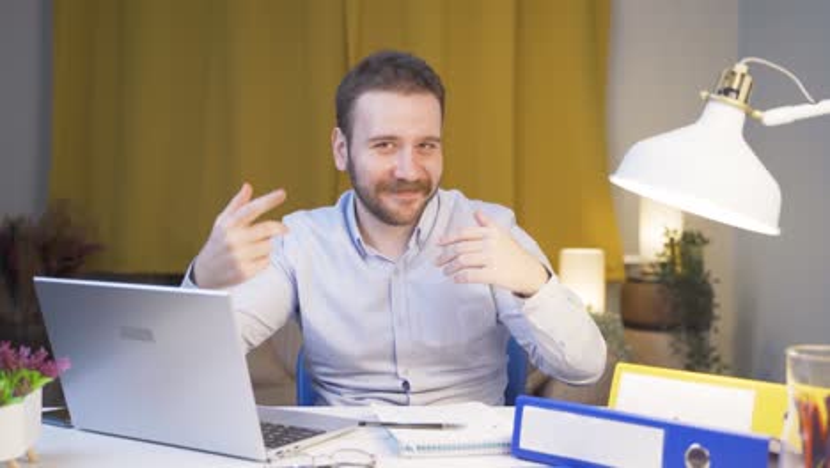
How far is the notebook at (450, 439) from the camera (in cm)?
129.6
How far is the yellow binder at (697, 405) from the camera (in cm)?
118.3
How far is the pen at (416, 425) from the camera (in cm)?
133.7
